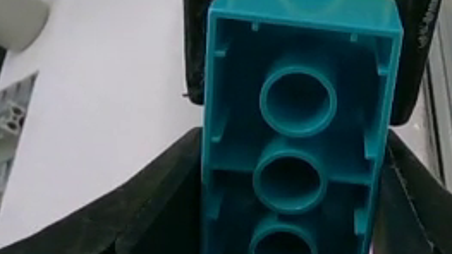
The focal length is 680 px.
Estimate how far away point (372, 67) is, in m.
0.116
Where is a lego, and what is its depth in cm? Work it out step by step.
Position in the image: (299, 59)
Endpoints: (203, 147), (380, 165)
Size in the image = √((380 - 203)² + (165 - 147)²) = 178 px
Physical size ≈ 3.2 cm
Depth = focal length × physical size / size in the image = 680 × 3.2 / 178 = 12.2 cm
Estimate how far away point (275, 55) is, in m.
0.115
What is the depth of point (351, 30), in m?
0.108
